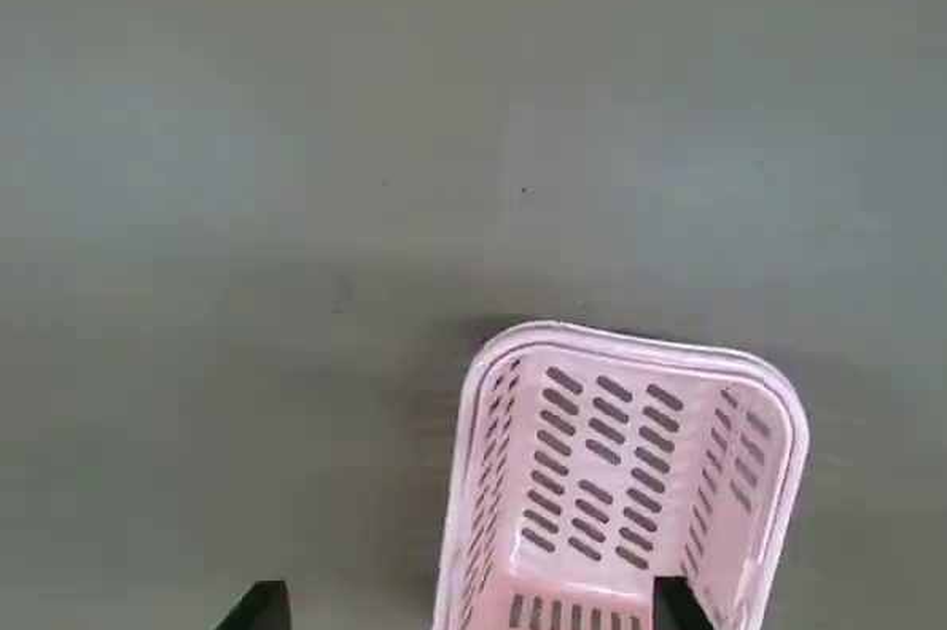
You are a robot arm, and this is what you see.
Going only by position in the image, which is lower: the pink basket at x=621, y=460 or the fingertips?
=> the fingertips
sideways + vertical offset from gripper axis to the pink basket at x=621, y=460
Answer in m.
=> right by 0.099, down by 0.065
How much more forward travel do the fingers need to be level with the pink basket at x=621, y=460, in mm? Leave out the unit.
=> 354
